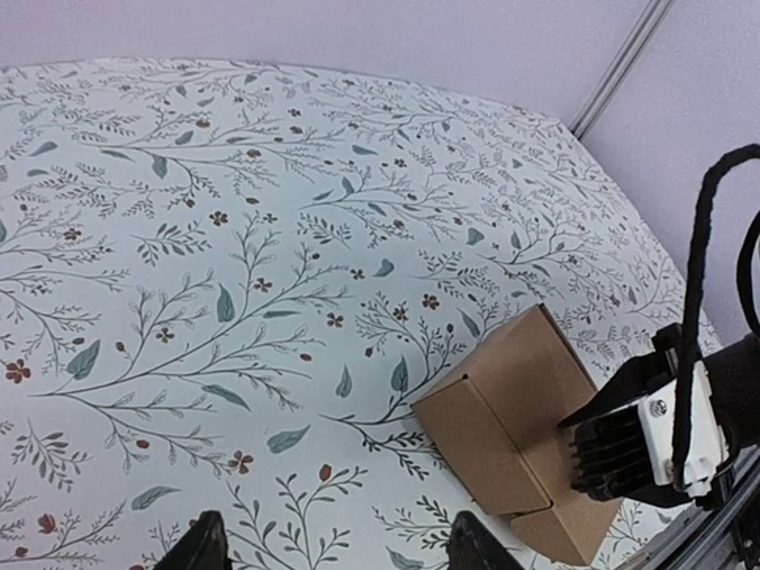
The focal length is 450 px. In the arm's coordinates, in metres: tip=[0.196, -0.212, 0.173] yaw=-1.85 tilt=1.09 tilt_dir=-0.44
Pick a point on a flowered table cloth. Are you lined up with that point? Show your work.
Flowered table cloth: pixel (203, 273)
Spot straight below the gripper: (250, 565)
Error right in the picture: about -0.058 m
Error up in the picture: about 0.206 m
Picture right, in the arm's axes = (cos(yaw), sin(yaw)) = (cos(-1.85), sin(-1.85)) = (-0.276, -0.961)
Picture up, in the arm's axes = (-sin(yaw), cos(yaw)) = (0.961, -0.276)
Move = error right * picture right + error up * picture up = -0.058 * (-0.276, -0.961) + 0.206 * (0.961, -0.276) = (0.214, -0.001) m
Goal = tip + move = (0.196, -0.212) + (0.214, -0.001) = (0.410, -0.213) m
Distance to move = sqrt(0.214^2 + (-0.001)^2) = 0.214 m
Lined up (within 0.02 m)? 0.214 >= 0.02, so no
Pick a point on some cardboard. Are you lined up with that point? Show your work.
Cardboard: pixel (491, 417)
Spot straight below the gripper: (250, 565)
Error right in the picture: about 0.126 m
Error up in the picture: about 0.083 m
Picture right, in the arm's axes = (cos(yaw), sin(yaw)) = (cos(-1.85), sin(-1.85)) = (-0.276, -0.961)
Picture up, in the arm's axes = (-sin(yaw), cos(yaw)) = (0.961, -0.276)
Move = error right * picture right + error up * picture up = 0.126 * (-0.276, -0.961) + 0.083 * (0.961, -0.276) = (0.045, -0.144) m
Goal = tip + move = (0.196, -0.212) + (0.045, -0.144) = (0.241, -0.356) m
Distance to move = sqrt(0.045^2 + (-0.144)^2) = 0.151 m
Lined up (within 0.02 m)? 0.151 >= 0.02, so no
